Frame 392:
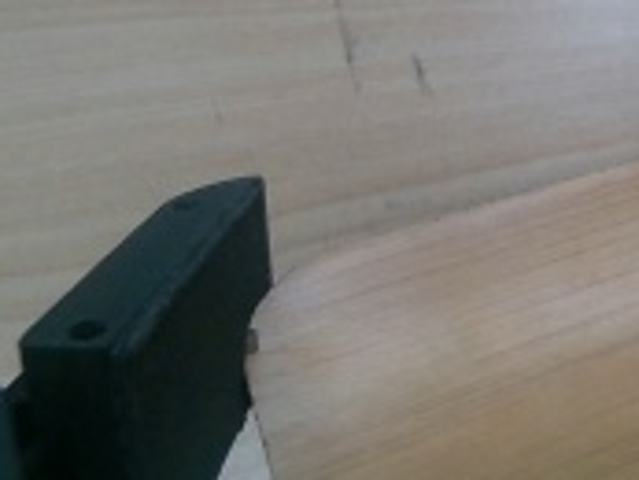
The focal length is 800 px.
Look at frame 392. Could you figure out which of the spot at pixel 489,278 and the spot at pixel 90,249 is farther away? The spot at pixel 90,249
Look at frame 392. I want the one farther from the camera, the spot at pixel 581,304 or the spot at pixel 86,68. The spot at pixel 86,68
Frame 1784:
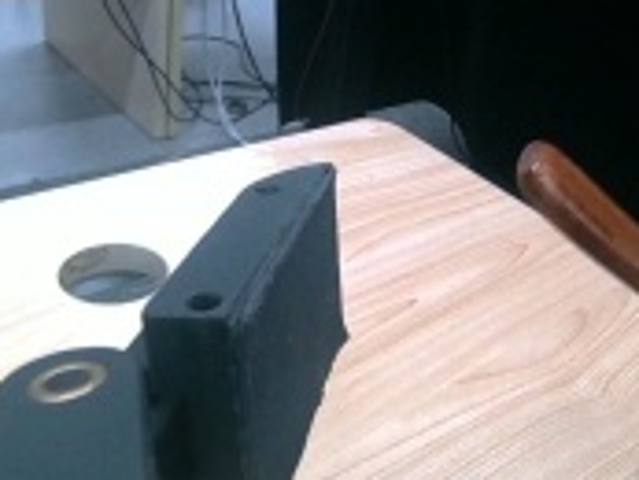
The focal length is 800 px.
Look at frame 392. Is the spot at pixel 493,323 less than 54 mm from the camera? No
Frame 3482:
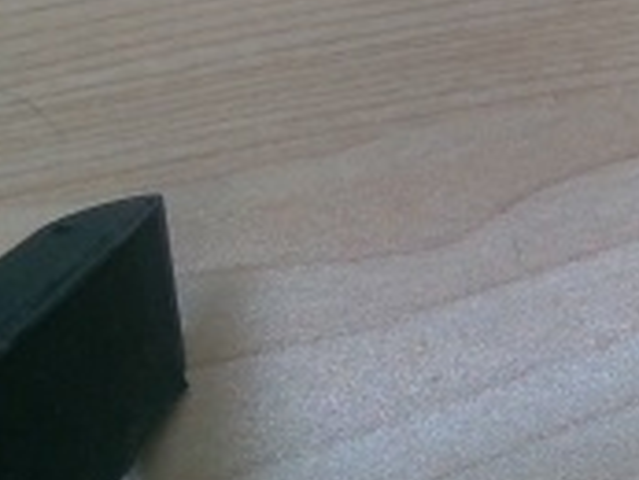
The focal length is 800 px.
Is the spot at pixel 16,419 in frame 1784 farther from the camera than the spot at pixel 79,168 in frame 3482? No
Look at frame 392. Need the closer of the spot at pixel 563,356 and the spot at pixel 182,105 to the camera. The spot at pixel 563,356
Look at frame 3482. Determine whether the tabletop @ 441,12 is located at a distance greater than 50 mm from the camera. Yes
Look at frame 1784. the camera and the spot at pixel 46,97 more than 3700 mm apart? No
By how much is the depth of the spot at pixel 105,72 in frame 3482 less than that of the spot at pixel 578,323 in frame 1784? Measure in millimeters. 297 mm
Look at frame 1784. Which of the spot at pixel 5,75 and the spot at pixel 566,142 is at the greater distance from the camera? The spot at pixel 5,75
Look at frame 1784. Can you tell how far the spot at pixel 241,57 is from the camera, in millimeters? 2005 mm
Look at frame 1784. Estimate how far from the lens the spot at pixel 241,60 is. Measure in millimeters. 2019 mm
